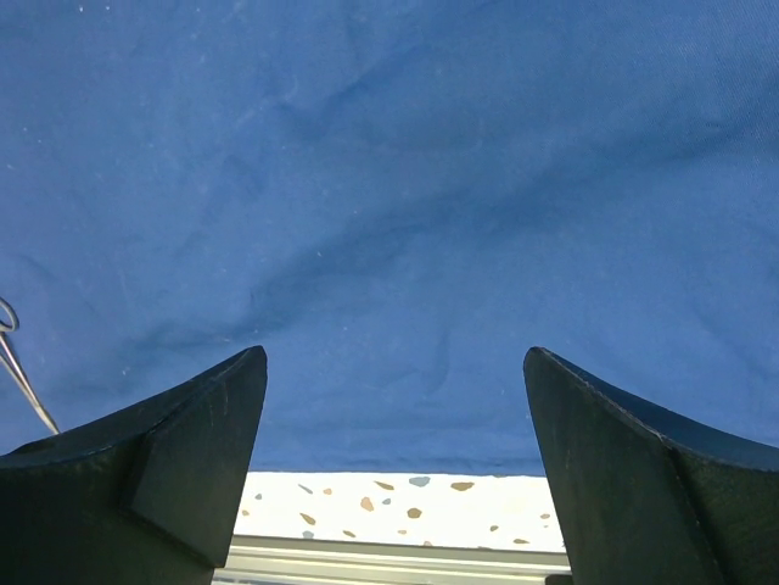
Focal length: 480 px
<question>Based on this wrist cam shot, is the instrument left of where the TCP is now?</question>
<answer>Yes.</answer>
<question>Tell me the along-axis distance from the gripper's tips to the instrument. Report lengths in mm. Roughly is fine. Digits only.</question>
<answer>118</answer>
